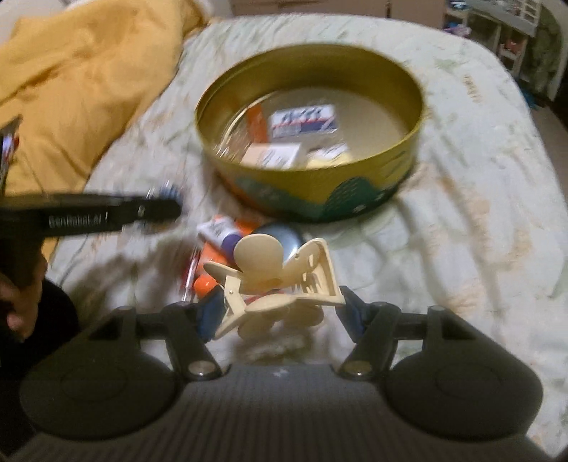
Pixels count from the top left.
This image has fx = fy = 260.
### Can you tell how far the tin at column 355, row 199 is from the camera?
Around 25.2 cm.

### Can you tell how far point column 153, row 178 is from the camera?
Around 33.6 cm.

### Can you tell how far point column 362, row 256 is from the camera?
Around 24.3 cm.

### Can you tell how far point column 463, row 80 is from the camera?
Around 36.7 cm.

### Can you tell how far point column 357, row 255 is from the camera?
Around 24.6 cm.

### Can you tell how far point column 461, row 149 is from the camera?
Around 28.2 cm.

